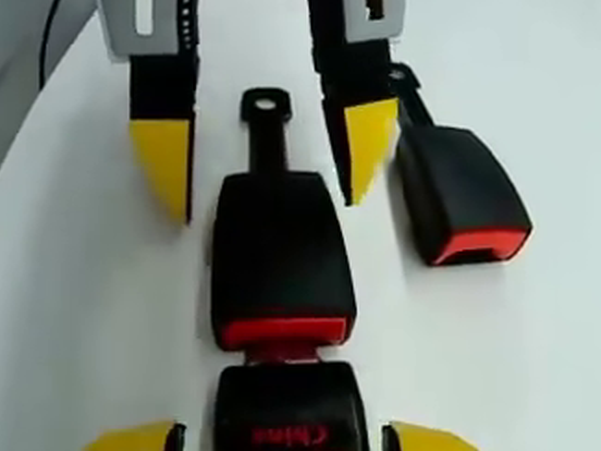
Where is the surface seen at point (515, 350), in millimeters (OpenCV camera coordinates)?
(101, 57, 157)

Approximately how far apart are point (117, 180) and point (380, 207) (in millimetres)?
137

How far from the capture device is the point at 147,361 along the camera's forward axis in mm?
143

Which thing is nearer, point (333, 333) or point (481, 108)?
point (333, 333)

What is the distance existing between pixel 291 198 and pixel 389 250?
0.056 meters

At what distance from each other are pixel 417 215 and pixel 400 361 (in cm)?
6.6

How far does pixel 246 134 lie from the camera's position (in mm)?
214

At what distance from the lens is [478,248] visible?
6.51 inches

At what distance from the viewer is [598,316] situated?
0.169 m

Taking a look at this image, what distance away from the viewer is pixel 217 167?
0.199 m

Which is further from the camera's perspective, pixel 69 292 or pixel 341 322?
pixel 69 292

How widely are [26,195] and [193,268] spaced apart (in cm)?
11.3

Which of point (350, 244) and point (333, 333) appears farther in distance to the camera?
point (350, 244)

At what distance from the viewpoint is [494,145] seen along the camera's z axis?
0.749 ft

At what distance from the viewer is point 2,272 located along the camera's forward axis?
6.10 inches

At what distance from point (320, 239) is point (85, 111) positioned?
0.180 meters

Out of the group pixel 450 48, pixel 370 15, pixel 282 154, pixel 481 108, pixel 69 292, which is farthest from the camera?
pixel 450 48

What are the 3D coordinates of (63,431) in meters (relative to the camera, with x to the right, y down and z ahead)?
(-0.094, 0.084, 0.121)

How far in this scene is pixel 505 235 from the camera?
15.8 centimetres

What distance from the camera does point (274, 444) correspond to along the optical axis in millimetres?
106

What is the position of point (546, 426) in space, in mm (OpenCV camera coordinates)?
(115, 90, 137)

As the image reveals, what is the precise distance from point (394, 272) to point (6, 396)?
18.5 centimetres

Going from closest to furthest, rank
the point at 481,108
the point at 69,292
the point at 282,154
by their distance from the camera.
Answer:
the point at 69,292
the point at 282,154
the point at 481,108
